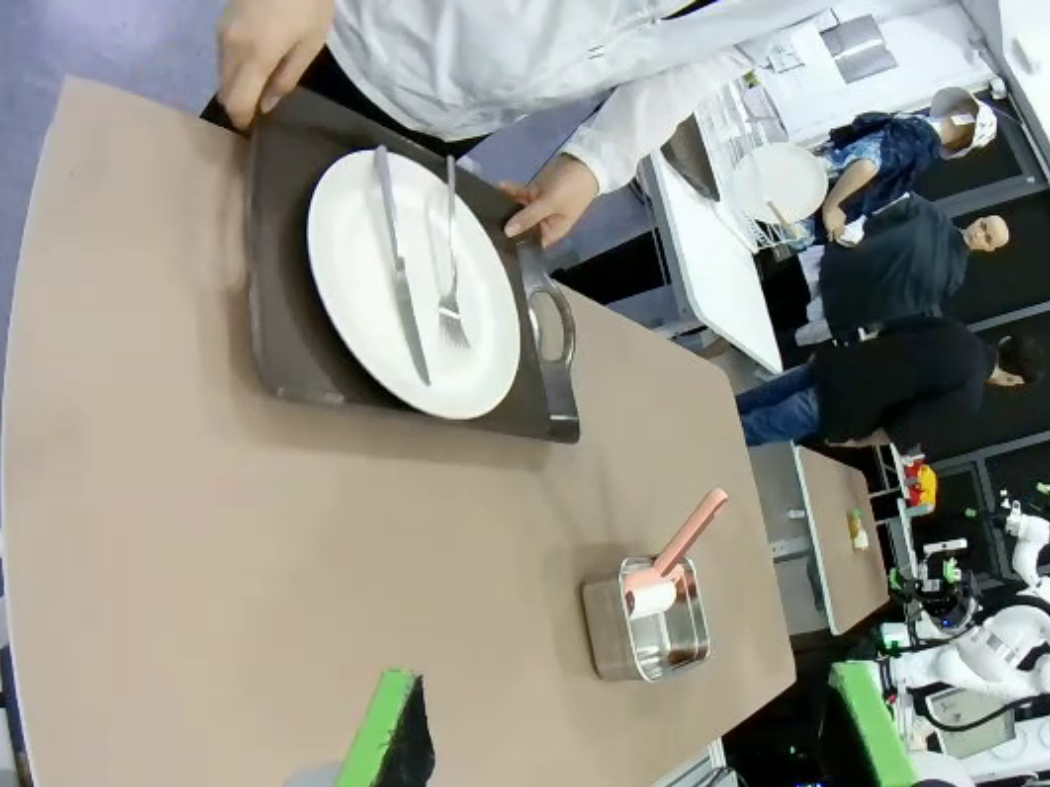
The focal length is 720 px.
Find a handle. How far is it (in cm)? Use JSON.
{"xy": [712, 503], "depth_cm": 72.2}
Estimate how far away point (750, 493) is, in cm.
126.7
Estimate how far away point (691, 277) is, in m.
1.373
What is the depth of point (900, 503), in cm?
450.3
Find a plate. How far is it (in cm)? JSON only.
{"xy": [349, 242], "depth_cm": 52.3}
